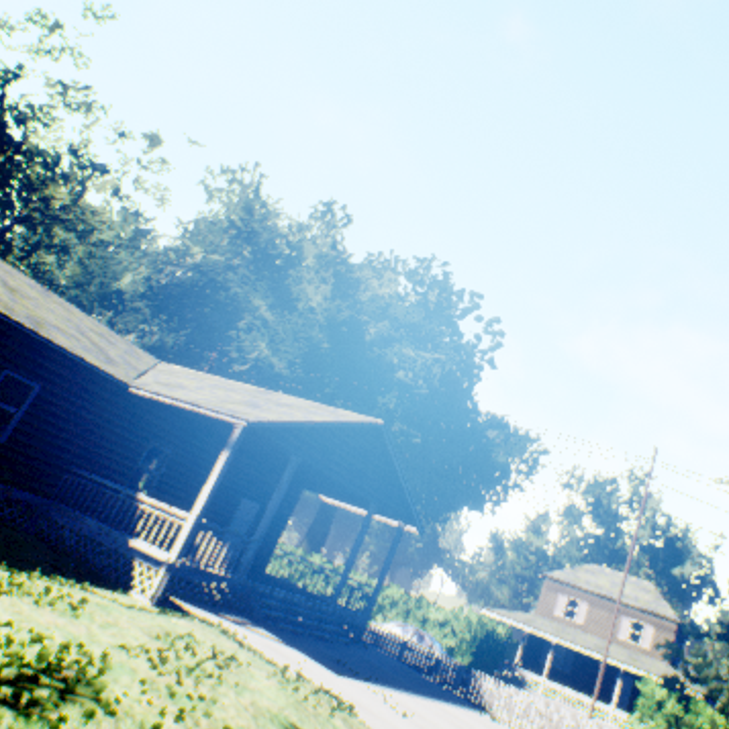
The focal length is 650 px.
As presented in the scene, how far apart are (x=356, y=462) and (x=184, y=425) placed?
563 centimetres

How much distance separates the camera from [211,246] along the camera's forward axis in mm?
76235

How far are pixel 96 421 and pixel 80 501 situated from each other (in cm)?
229

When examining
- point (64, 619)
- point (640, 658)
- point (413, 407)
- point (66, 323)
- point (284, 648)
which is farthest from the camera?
point (413, 407)

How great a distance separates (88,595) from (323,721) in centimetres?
488

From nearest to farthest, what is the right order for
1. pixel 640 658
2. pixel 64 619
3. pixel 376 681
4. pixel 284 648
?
pixel 64 619, pixel 284 648, pixel 376 681, pixel 640 658

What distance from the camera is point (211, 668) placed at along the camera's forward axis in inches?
418

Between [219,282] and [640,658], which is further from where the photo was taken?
[219,282]

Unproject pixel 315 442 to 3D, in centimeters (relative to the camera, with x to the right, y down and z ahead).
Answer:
(-129, 222, 1962)

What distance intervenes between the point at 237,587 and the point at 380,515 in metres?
8.70

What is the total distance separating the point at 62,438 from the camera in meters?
19.1

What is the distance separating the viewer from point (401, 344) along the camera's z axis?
6856cm

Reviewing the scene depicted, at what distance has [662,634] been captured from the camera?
46.1m

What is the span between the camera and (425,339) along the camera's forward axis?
69.9 meters

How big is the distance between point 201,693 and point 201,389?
498 inches

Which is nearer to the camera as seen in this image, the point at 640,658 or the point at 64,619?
the point at 64,619

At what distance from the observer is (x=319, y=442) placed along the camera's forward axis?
19781mm

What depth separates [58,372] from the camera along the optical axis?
1858cm

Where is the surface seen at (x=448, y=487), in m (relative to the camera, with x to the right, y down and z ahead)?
(9.99, 13.96, 75.36)

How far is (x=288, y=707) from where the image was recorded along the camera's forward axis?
34.1 feet

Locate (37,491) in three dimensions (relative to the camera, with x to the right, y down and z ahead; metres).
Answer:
(-8.33, 3.24, 18.86)

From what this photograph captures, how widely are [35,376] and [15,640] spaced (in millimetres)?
10912

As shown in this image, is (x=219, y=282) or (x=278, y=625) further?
(x=219, y=282)
